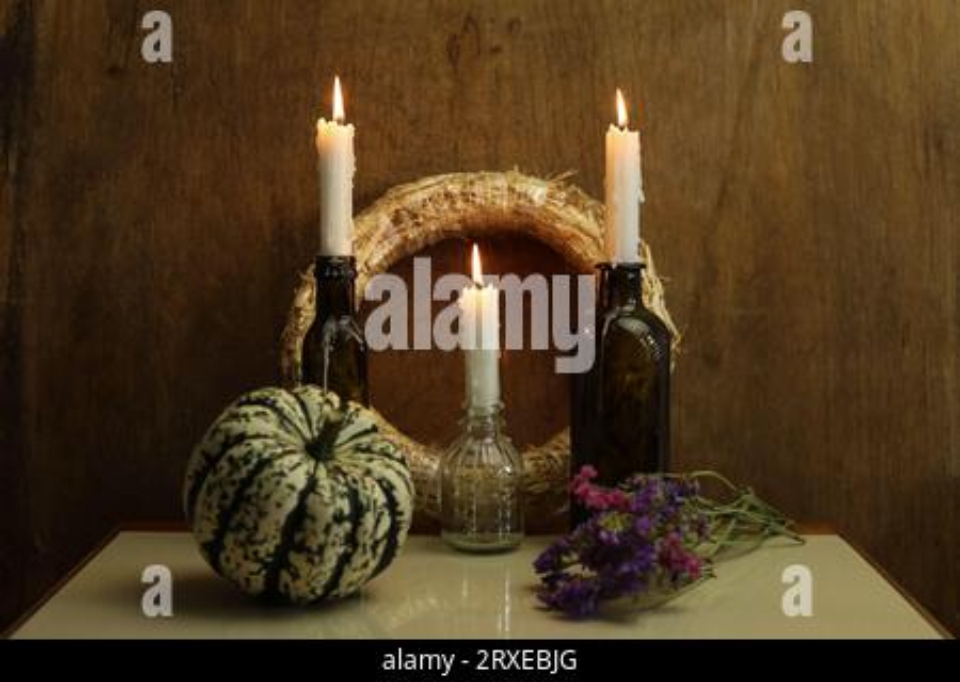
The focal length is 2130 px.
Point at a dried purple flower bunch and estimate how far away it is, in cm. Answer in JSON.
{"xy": [649, 540], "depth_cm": 124.5}
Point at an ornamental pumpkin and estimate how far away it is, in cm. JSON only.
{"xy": [297, 495], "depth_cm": 122.5}
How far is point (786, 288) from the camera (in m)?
1.551
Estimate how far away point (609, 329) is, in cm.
139.9
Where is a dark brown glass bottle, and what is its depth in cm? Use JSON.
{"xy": [624, 386], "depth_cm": 140.9}
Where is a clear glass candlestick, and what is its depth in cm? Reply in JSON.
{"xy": [483, 486], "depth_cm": 139.4}
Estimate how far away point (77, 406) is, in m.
1.566
